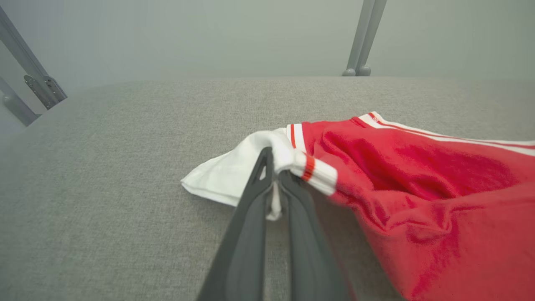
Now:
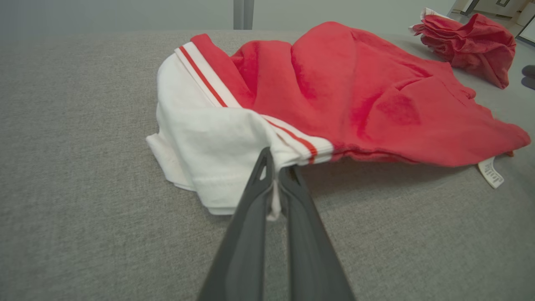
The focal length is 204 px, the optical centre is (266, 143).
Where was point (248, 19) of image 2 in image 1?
[366, 52]
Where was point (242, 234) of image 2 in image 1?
on the gripper
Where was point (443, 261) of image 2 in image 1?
out of view
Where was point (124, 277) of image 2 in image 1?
out of view
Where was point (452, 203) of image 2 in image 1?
out of view
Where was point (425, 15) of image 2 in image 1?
out of view
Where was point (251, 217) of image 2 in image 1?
on the gripper
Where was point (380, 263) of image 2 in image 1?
out of view
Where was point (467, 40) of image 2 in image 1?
out of view
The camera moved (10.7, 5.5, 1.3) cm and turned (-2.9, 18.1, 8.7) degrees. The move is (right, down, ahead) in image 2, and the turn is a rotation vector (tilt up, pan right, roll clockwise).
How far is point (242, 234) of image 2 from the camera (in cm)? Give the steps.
Match in image 1: it moves with the camera, so can't triangulate
Depth by eye ≈ 6.1 cm
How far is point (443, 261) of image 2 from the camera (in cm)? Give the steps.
Match in image 1: out of view, so can't triangulate
Depth by eye ≈ 13.3 cm
